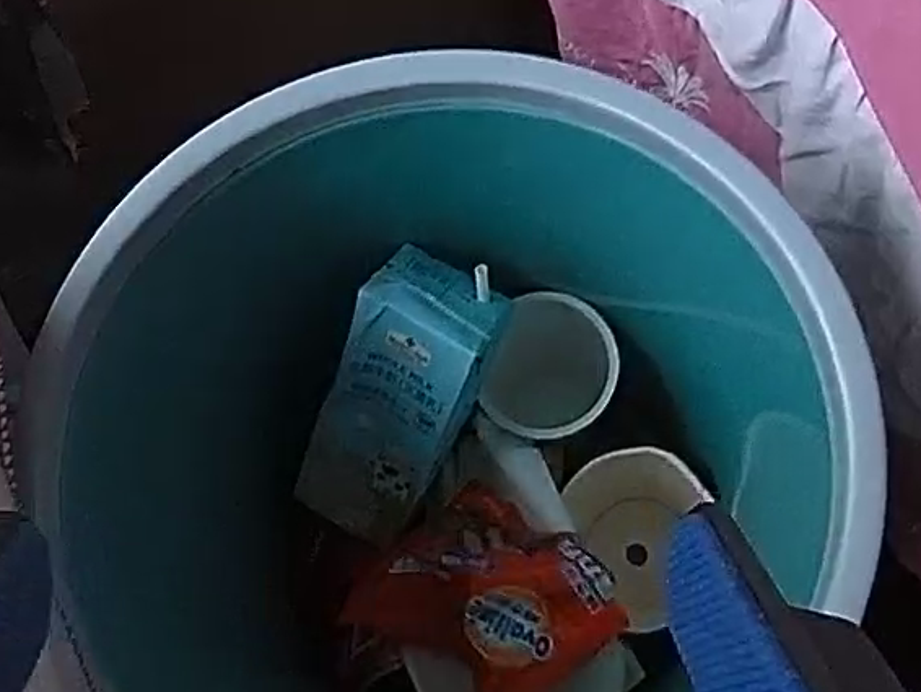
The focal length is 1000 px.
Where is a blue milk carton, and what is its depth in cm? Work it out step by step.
Location: (397, 402)
Endpoints: (337, 373), (464, 422)
Size in the image = √((464 − 337)² + (422 − 373)²) = 136 px
True size ≈ 5.0 cm
Distance = focal length × true size / size in the image = 1000 × 5.0 / 136 = 36.8 cm
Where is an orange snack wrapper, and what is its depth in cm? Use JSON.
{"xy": [524, 601], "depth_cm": 33.9}
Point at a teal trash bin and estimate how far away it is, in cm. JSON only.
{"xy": [191, 344], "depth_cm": 32.5}
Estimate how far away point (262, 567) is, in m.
0.379
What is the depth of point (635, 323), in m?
0.375
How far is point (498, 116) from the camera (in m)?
0.291
